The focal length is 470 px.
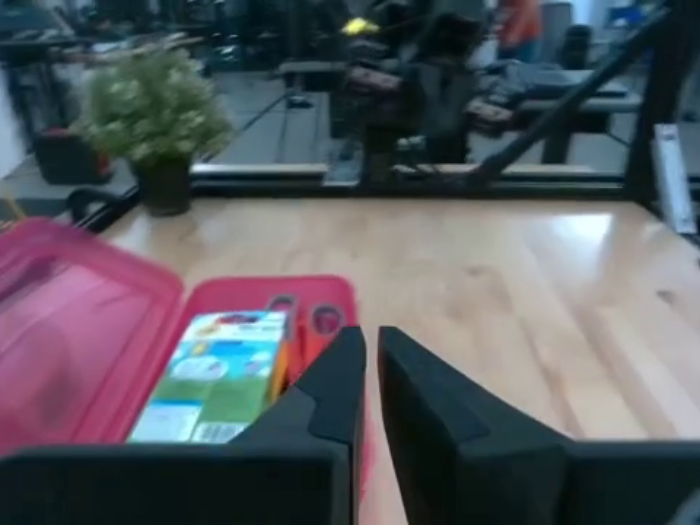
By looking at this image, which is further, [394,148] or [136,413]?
[394,148]

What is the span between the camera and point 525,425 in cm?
6.3

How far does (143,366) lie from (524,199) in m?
0.564

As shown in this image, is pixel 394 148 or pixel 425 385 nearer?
pixel 425 385

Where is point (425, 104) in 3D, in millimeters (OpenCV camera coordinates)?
(70, -148, 448)

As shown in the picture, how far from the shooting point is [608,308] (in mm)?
435

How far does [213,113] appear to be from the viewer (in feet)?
1.908

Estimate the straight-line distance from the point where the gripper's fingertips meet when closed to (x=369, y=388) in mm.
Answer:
244

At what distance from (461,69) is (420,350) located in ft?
1.450

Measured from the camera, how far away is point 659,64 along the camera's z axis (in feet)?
1.975

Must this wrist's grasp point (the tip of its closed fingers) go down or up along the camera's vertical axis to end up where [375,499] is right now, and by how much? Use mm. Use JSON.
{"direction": "down", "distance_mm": 113}

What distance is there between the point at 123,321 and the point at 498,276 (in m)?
0.357

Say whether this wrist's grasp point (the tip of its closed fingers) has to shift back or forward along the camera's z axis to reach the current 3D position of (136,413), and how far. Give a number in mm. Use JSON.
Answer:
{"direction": "forward", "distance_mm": 168}

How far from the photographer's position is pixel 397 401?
86mm

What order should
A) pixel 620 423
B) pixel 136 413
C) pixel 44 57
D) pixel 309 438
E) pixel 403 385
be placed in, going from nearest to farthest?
1. pixel 309 438
2. pixel 403 385
3. pixel 136 413
4. pixel 620 423
5. pixel 44 57

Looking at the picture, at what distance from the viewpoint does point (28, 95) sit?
334.8cm

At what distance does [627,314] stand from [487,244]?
0.558ft

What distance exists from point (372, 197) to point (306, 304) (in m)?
0.334

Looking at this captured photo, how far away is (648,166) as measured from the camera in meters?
0.650

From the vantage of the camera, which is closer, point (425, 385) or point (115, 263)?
point (425, 385)

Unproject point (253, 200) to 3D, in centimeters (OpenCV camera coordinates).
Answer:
(-14.5, -9.2, 69.9)

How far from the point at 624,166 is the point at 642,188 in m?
0.038

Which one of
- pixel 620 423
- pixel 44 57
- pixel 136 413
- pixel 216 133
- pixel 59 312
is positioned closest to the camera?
pixel 136 413

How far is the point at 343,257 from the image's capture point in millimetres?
534

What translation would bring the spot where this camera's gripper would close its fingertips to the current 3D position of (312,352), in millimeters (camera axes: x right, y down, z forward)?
(-33, 47, 240)

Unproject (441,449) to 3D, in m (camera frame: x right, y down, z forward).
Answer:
(0.012, 0.026, 0.065)

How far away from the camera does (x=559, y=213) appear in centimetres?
64.4
